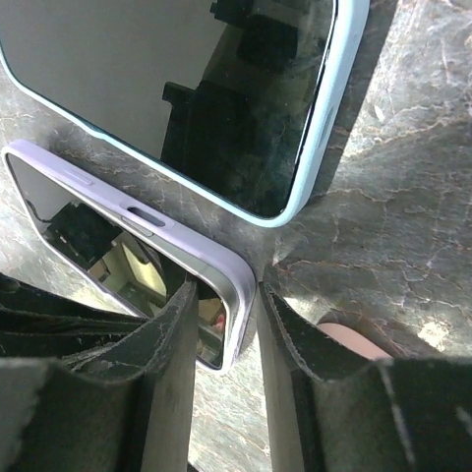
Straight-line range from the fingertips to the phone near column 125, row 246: 6.0 centimeters.
